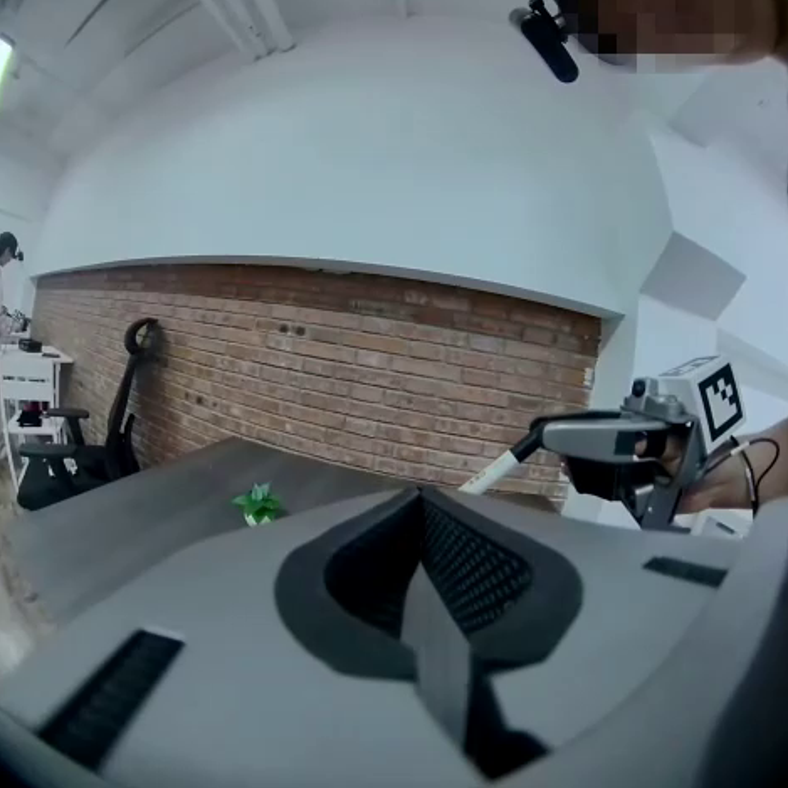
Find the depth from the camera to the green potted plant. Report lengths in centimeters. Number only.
41.2

